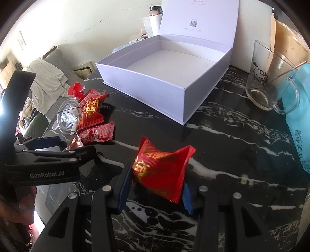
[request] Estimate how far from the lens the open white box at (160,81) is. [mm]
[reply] 124 mm
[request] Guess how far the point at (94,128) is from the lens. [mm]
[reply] 168 mm
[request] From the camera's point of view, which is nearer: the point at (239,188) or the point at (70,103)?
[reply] The point at (239,188)
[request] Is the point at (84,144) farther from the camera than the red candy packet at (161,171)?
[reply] Yes
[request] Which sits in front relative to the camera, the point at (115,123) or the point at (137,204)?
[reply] The point at (137,204)
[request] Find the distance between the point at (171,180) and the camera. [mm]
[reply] 94 mm
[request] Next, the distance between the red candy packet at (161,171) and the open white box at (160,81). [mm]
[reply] 93 mm
